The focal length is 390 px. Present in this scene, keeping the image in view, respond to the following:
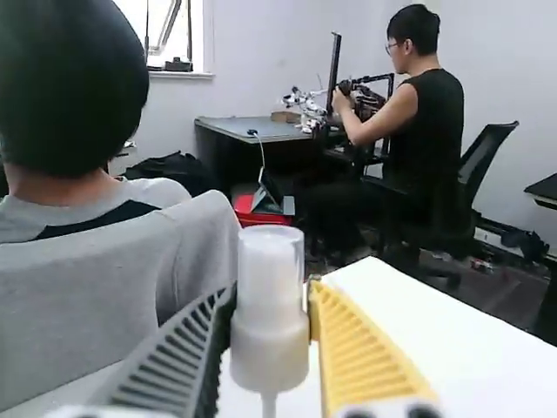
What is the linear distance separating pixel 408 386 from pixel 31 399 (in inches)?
19.66

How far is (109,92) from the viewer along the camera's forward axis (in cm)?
41.1

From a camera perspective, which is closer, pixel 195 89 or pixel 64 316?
pixel 64 316

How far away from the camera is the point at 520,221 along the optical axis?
2320 millimetres

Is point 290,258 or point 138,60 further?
point 138,60

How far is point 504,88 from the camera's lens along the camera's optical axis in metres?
2.278

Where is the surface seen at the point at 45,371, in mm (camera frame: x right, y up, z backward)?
(-257, -177, -432)

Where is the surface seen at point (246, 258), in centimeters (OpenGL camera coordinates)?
(-1.0, -1.4, -11.4)

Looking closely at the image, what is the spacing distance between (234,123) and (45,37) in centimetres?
239.4

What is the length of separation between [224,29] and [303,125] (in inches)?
36.13

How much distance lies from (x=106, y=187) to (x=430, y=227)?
4.566 ft

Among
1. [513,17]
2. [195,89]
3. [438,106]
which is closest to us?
[438,106]

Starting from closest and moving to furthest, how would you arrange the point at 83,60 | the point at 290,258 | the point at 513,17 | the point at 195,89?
the point at 290,258 < the point at 83,60 < the point at 513,17 < the point at 195,89

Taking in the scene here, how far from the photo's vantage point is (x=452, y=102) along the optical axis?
1.447 m

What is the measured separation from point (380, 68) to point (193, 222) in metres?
2.915

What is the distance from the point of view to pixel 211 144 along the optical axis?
115.65 inches

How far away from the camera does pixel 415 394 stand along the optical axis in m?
0.081

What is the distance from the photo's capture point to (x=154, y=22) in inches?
101.00

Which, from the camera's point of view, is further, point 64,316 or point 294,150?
point 294,150

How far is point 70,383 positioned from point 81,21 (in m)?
0.396

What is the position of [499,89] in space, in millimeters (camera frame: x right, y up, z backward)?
(1280, 705, -2302)

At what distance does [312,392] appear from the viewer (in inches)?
18.12

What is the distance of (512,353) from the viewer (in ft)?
1.738
